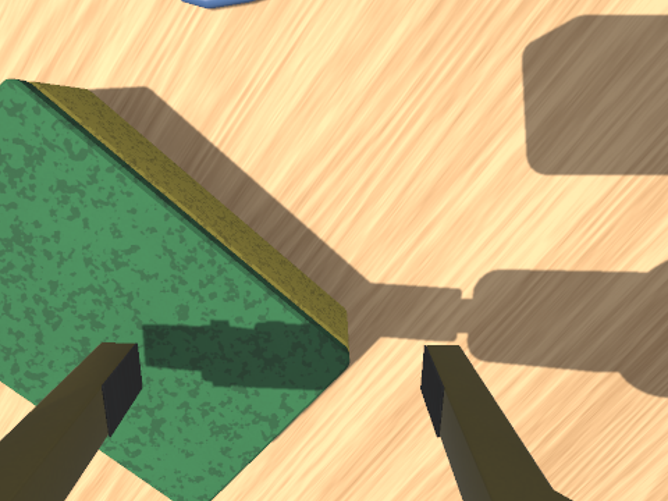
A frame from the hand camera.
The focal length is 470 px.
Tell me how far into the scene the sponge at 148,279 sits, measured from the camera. Approx. 126 mm
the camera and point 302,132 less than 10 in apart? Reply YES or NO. YES
